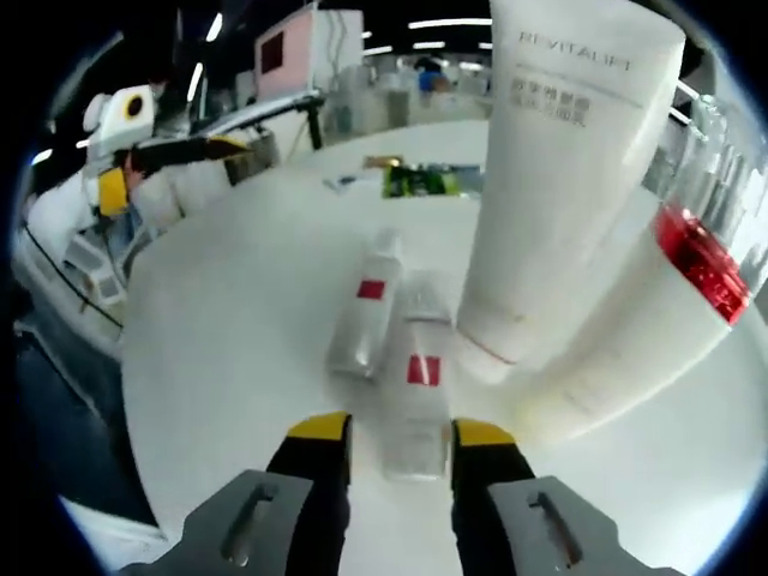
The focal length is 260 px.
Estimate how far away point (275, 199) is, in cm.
30.2
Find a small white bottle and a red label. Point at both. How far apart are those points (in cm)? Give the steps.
Small white bottle: at (355, 351), depth ≈ 12.4 cm
Red label: at (423, 366), depth ≈ 11.9 cm
Difference across the image ≈ 3.4 cm
Depth difference = 12.4 - 11.9 = 0.5 cm
Total distance = √(difference across the image² + depth difference²) = √(3.4² + 0.5²) = 3.4 cm
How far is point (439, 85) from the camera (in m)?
2.00
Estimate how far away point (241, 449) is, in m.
0.11
